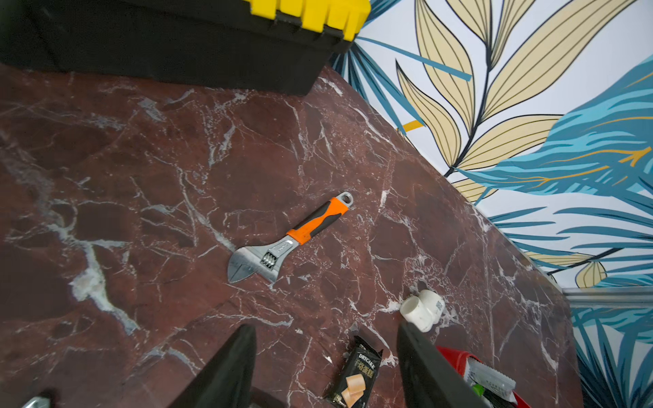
The straight-line distance between the gripper tips and the orange-handled wrench at (290, 242) is 19.7 cm.
